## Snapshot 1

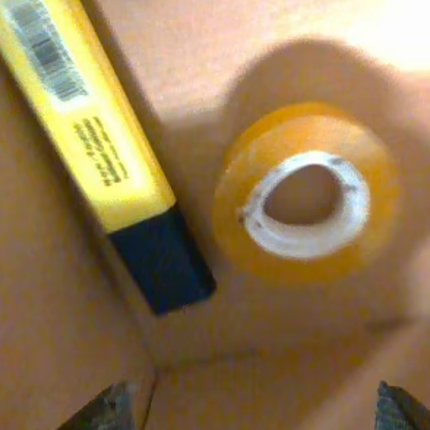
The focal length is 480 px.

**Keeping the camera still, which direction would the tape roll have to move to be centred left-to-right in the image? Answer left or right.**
Left

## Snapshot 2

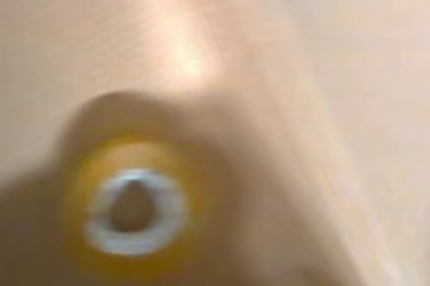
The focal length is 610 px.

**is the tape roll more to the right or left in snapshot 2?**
Left

